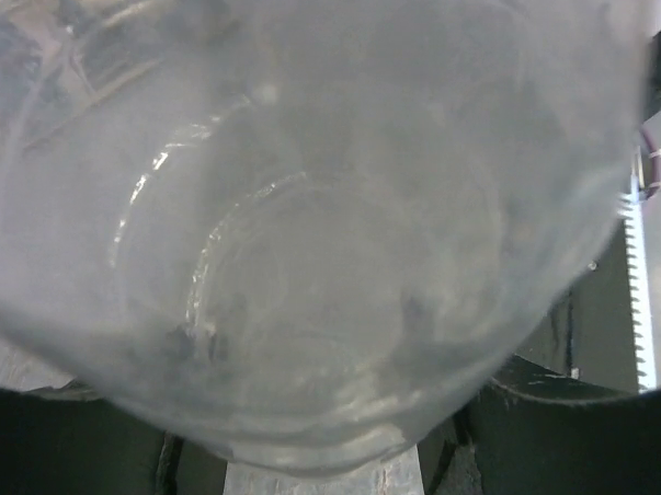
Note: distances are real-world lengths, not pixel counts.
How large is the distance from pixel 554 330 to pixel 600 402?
1.187 feet

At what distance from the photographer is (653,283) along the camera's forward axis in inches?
15.07

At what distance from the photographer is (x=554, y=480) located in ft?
0.182

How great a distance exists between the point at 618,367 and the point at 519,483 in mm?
354

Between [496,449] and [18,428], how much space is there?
0.206ft

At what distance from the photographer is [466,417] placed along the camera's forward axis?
81 millimetres

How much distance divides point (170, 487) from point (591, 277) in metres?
0.404

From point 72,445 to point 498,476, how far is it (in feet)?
0.200

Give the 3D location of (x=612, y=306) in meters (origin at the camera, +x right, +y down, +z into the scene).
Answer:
(0.244, 0.051, 0.370)

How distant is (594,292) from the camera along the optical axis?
376 mm

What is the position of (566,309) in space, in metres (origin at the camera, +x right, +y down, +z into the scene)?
(0.203, 0.053, 0.369)

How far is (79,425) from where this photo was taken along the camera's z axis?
49 mm

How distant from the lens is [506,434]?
6.2 cm

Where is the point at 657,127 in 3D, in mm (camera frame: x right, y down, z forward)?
(361, -133, 469)

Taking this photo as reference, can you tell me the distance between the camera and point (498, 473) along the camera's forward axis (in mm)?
67

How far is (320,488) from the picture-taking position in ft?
0.991

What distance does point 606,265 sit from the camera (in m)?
0.388
